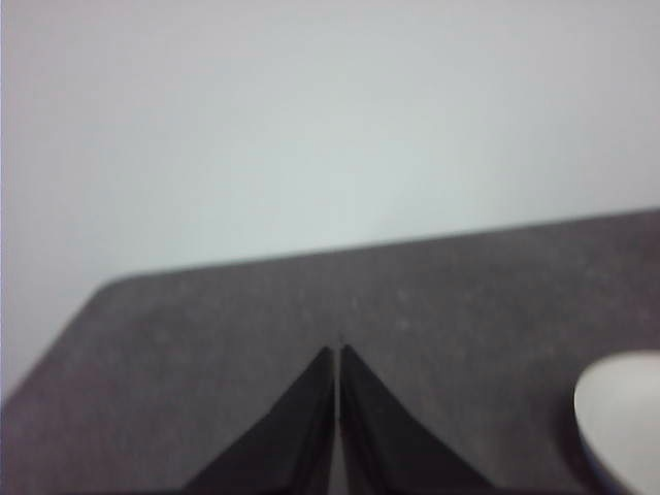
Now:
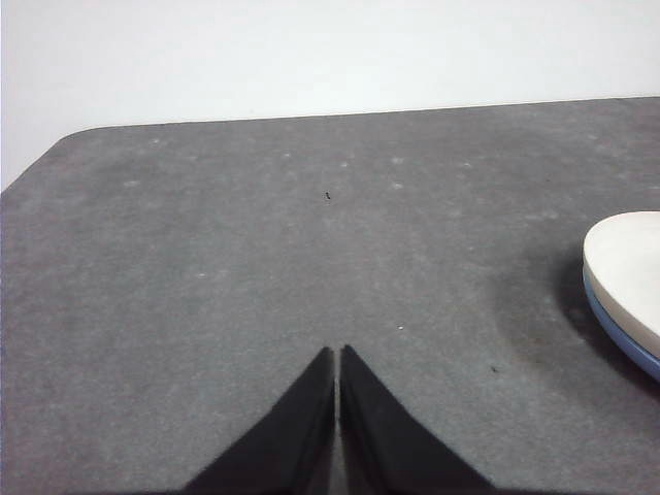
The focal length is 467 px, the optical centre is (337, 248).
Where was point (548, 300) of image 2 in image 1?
[550, 448]
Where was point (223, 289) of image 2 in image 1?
hidden
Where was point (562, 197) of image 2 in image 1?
[557, 330]
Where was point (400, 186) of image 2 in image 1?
[407, 324]
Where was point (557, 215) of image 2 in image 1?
[554, 350]
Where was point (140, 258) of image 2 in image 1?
[173, 418]
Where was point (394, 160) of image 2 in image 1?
[400, 296]
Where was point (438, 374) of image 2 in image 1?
out of view
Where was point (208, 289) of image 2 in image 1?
hidden
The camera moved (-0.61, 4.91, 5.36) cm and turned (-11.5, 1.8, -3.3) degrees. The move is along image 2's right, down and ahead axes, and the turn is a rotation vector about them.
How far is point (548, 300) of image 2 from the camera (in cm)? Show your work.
Same point in image 1: (550, 448)
Lens distortion: small
With the camera's turn undone = (550, 448) rotated by (11.5, -1.8, 3.3) degrees = (511, 353)
Parallax in y = 353 - 300 = 53 px
Pixels from centre = 353 - 248 = 105 px
Depth = (focal length * move down - pixels from centre * move ahead) / parallax = (467 * 4.91 - 105 * 5.36) / 53 = (2292.97 - 562.8) / 53 = 1730.17 / 53 = 32.6 cm
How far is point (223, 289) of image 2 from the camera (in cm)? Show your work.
Same point in image 1: hidden, so can't triangulate
Depth by eye ≈ 34.9 cm
